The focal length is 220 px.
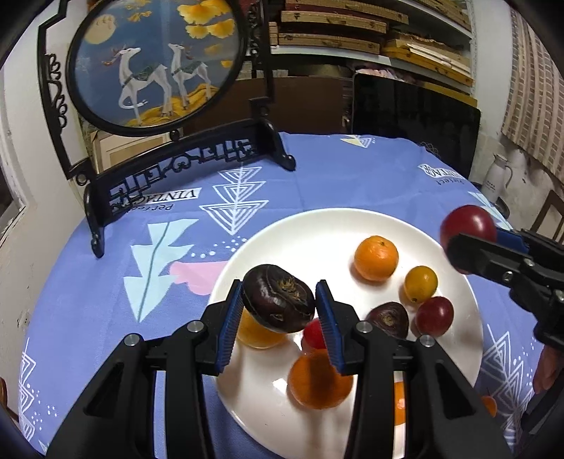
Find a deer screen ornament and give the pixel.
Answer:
[155, 64]

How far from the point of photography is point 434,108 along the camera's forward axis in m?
0.824

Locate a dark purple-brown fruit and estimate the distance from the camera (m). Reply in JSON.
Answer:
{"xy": [279, 298], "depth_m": 0.102}

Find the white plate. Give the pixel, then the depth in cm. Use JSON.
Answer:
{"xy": [317, 226], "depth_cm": 24.3}

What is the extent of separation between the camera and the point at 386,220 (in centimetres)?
23.4

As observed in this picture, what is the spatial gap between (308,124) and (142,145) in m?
0.899

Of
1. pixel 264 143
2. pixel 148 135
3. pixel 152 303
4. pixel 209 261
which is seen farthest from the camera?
pixel 264 143

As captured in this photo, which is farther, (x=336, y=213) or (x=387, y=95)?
(x=387, y=95)

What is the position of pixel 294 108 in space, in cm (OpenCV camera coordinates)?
(7.5, -61.8, 95.8)

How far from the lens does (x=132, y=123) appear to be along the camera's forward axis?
0.820 ft

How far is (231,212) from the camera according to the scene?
1.008 ft

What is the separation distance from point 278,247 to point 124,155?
122.7 centimetres

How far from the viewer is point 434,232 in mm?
258

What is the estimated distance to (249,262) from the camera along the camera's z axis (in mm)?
206

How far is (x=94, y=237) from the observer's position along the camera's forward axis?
0.247 metres

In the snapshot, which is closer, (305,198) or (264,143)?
(305,198)

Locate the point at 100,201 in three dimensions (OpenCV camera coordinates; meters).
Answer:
(-0.306, -0.052, 0.276)

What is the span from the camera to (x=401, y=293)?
192mm

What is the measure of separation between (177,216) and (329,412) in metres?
0.315

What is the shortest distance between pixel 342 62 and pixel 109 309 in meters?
1.335
